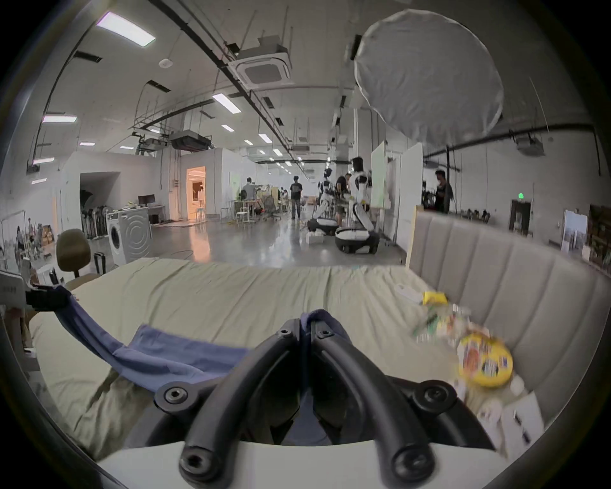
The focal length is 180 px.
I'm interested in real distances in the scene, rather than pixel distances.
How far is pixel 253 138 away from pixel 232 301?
814.0cm

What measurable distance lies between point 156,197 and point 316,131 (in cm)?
758.1

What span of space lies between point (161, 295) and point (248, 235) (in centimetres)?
369.9

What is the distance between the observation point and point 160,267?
88.4 centimetres

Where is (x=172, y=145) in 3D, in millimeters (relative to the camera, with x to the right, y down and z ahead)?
(-5214, -3891, 5102)

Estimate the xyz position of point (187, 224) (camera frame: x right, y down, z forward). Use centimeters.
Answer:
(-414.3, -70.5, 544.8)

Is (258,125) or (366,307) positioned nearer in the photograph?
(366,307)

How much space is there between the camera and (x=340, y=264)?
7.864 feet

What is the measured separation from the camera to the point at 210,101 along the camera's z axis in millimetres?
3515

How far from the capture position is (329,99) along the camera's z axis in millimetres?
5566

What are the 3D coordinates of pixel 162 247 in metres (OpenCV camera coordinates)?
(-3.062, 0.053, 3.076)

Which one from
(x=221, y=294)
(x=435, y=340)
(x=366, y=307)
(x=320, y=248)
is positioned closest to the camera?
(x=435, y=340)

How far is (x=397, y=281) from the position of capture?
0.792m

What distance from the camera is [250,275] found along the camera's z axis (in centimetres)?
86.5

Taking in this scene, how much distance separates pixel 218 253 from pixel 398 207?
336.1 cm

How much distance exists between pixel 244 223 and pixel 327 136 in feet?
17.416

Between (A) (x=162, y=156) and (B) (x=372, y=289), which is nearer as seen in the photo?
(B) (x=372, y=289)

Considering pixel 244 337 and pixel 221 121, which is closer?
pixel 244 337

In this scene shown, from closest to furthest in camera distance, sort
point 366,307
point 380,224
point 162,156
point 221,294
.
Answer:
1. point 366,307
2. point 221,294
3. point 380,224
4. point 162,156

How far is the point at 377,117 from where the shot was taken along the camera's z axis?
16.058 feet

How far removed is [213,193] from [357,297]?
7323mm

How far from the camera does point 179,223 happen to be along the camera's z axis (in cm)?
576.8

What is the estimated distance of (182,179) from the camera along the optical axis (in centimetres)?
620.3
